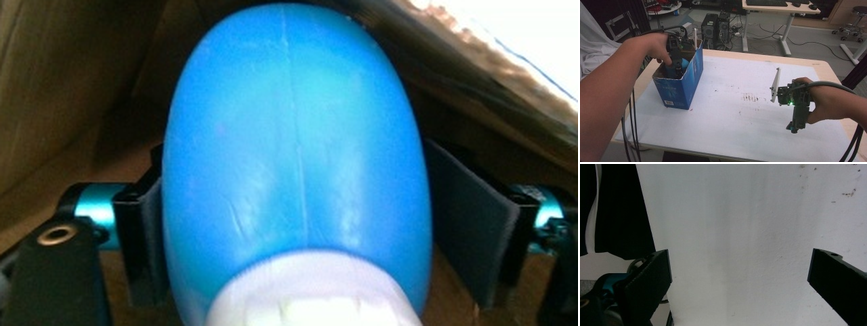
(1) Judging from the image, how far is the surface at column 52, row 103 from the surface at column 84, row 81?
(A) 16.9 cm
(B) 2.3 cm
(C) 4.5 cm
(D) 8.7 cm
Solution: (B)
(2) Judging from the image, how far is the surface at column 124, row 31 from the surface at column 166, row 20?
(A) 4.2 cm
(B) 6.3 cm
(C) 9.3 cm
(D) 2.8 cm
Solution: (B)
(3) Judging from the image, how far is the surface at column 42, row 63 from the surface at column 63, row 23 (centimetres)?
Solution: 1.1 cm
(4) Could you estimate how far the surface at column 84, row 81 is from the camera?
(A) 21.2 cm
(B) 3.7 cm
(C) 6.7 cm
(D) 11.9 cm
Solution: (D)
